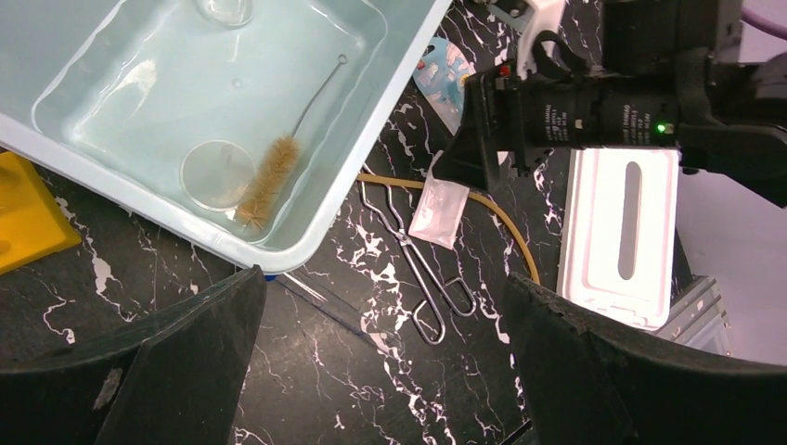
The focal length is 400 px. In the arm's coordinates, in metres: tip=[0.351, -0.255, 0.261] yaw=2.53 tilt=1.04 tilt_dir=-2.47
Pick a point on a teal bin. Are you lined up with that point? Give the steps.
Teal bin: at (307, 236)
Spot straight below the gripper: (267, 269)
Offset right in the image ~ -0.002 m
Offset up in the image ~ 0.020 m
Image right, in the arm's axes = (cos(yaw), sin(yaw)) = (cos(2.53), sin(2.53)) = (-0.819, 0.574)
Image up, in the arm's axes = (-sin(yaw), cos(yaw)) = (-0.574, -0.819)
Move = offset right * image right + offset up * image up = -0.002 * (-0.819, 0.574) + 0.020 * (-0.574, -0.819) = (-0.010, -0.018) m
New position = tip + move = (0.351, -0.255) + (-0.010, -0.018) = (0.341, -0.273) m
Length of the move = sqrt((-0.010)**2 + (-0.018)**2) = 0.021 m
Lined up (within 0.02 m)? 0.021 >= 0.02, so no
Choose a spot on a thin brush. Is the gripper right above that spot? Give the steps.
Thin brush: at (272, 176)
Spot straight below the gripper: (267, 269)
Offset right in the image ~ -0.002 m
Offset up in the image ~ 0.082 m
Image right, in the arm's axes = (cos(yaw), sin(yaw)) = (cos(2.53), sin(2.53)) = (-0.819, 0.574)
Image up, in the arm's axes = (-sin(yaw), cos(yaw)) = (-0.574, -0.819)
Move = offset right * image right + offset up * image up = -0.002 * (-0.819, 0.574) + 0.082 * (-0.574, -0.819) = (-0.045, -0.068) m
New position = tip + move = (0.351, -0.255) + (-0.045, -0.068) = (0.306, -0.323) m
Length of the move = sqrt((-0.045)**2 + (-0.068)**2) = 0.082 m
Lined up (within 0.02 m)? 0.082 >= 0.02, so no
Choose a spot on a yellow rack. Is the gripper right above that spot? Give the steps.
Yellow rack: at (23, 213)
Spot straight below the gripper: (267, 269)
Offset right in the image ~ -0.174 m
Offset up in the image ~ 0.039 m
Image right, in the arm's axes = (cos(yaw), sin(yaw)) = (cos(2.53), sin(2.53)) = (-0.819, 0.574)
Image up, in the arm's axes = (-sin(yaw), cos(yaw)) = (-0.574, -0.819)
Move = offset right * image right + offset up * image up = -0.174 * (-0.819, 0.574) + 0.039 * (-0.574, -0.819) = (0.120, -0.132) m
New position = tip + move = (0.351, -0.255) + (0.120, -0.132) = (0.471, -0.387) m
Length of the move = sqrt(0.120**2 + (-0.132)**2) = 0.178 m
Lined up (within 0.02 m)? 0.178 >= 0.02, so no
